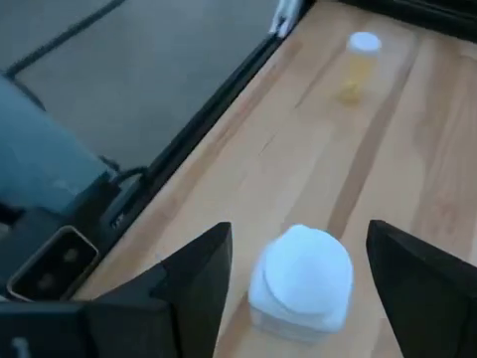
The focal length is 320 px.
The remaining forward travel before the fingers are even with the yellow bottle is 198 millimetres.
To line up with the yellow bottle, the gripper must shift right.
